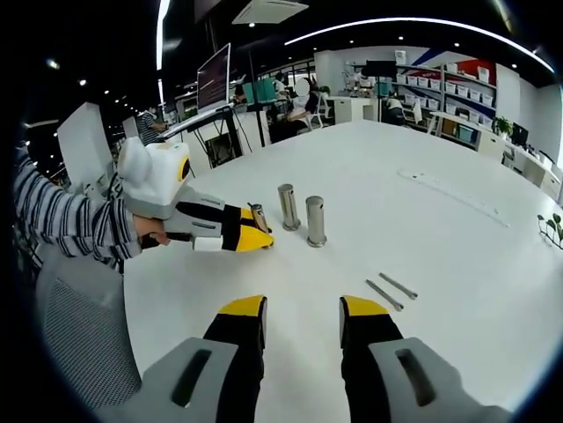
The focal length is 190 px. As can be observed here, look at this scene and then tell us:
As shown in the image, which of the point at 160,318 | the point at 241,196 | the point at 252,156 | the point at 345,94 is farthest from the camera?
the point at 345,94

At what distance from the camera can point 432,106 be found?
3.136 meters

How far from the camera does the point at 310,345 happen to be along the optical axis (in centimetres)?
13.9

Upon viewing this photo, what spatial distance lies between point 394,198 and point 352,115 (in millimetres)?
3378

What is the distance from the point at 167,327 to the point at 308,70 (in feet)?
21.357

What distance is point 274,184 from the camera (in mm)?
386

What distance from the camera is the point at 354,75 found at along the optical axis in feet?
12.077

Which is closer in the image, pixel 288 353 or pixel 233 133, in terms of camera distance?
pixel 288 353

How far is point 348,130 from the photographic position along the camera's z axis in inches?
27.99

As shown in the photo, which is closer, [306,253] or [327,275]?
[327,275]

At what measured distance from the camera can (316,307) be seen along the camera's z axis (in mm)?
171

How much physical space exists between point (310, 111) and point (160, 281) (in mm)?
2631

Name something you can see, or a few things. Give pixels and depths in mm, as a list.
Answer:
- white power strip (449, 189): 303 mm

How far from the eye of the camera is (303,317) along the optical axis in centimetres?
16.3

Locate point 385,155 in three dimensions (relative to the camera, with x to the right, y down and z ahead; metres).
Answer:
(0.261, -0.168, 0.460)

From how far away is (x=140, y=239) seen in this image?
16.2cm

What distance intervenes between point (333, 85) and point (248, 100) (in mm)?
4319

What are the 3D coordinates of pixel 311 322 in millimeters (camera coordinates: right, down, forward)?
(18, 103, 158)
